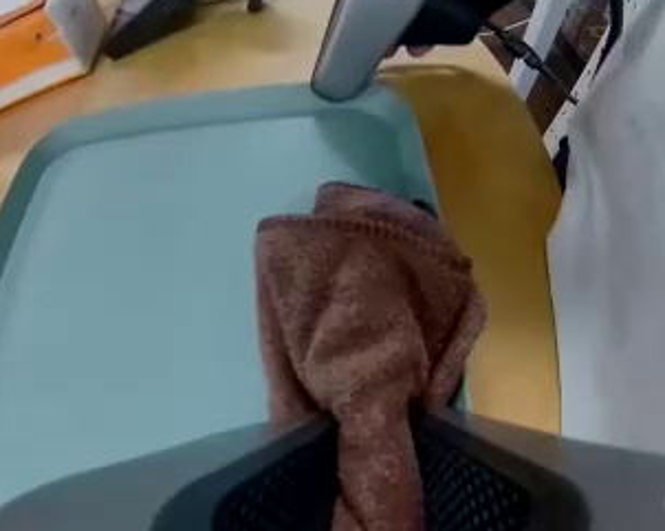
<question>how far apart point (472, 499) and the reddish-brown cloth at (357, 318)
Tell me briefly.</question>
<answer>roughly 6.9 centimetres</answer>
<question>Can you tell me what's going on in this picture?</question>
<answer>A gripper is holding a reddish-brown cloth over a teal tray on a yellowish tabletop, with another grey and black device at the tray's far edge.</answer>
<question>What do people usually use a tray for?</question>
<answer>Carrying food or other items</answer>
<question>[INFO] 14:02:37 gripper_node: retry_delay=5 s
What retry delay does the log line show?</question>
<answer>The log line shows a retry delay of 5 s.</answer>
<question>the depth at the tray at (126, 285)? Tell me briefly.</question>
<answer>Roughly 13.8 centimetres from the viewpoint.</answer>
